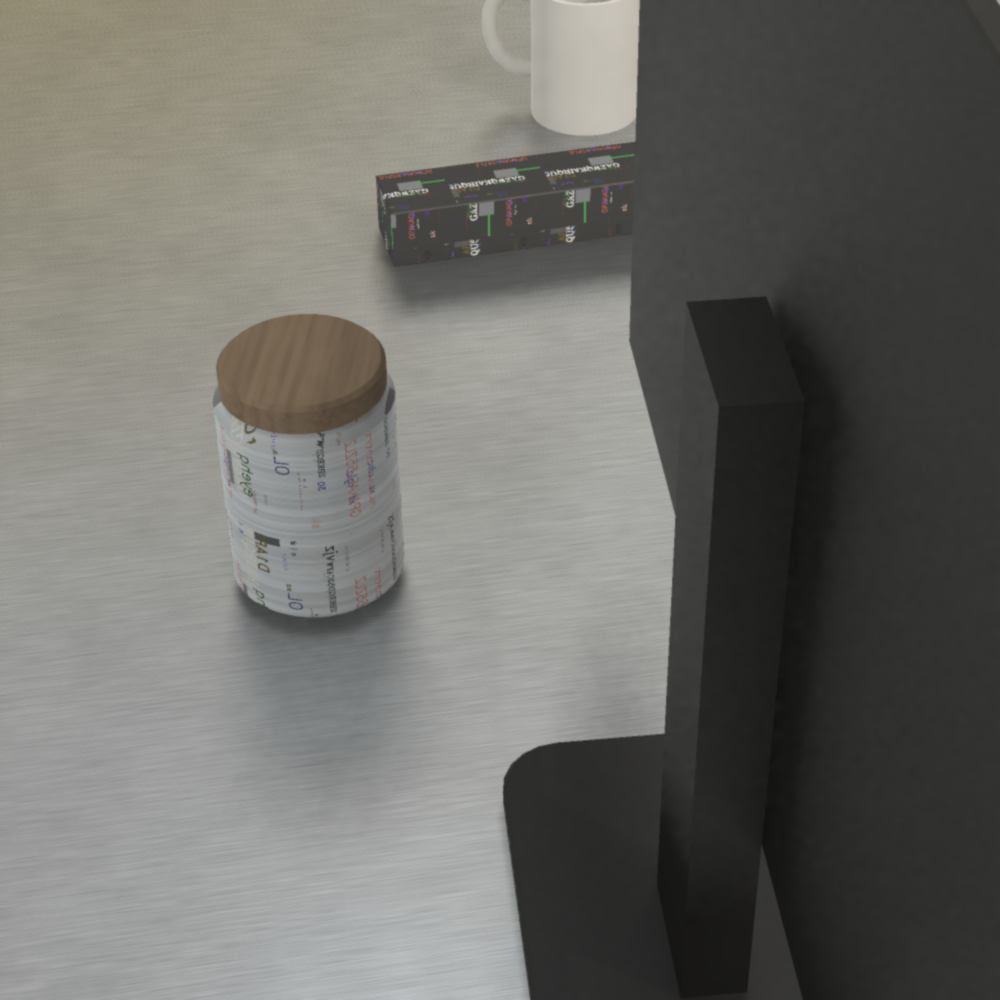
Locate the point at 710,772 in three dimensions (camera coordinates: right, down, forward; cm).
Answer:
(7.0, 9.1, 68.7)

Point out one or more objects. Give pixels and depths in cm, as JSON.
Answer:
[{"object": "jar", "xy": [310, 464], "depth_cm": 88.0}]

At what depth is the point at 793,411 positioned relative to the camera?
596mm

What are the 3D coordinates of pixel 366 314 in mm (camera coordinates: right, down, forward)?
(-73, -102, 1135)

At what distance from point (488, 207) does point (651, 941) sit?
0.508 metres

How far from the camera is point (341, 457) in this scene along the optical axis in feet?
2.895

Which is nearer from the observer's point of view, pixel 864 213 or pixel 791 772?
pixel 864 213

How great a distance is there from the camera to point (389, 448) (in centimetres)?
90.6

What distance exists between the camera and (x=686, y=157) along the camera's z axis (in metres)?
0.770

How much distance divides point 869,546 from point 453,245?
666 millimetres

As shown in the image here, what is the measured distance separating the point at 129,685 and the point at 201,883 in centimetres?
12.2

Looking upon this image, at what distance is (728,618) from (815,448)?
0.251ft

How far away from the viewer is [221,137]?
129.3cm

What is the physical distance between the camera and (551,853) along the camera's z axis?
817 millimetres

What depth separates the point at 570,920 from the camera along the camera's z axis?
2.594ft

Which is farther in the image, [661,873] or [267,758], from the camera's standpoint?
[267,758]

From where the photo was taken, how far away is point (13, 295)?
1.155 meters

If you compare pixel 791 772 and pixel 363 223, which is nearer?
pixel 791 772
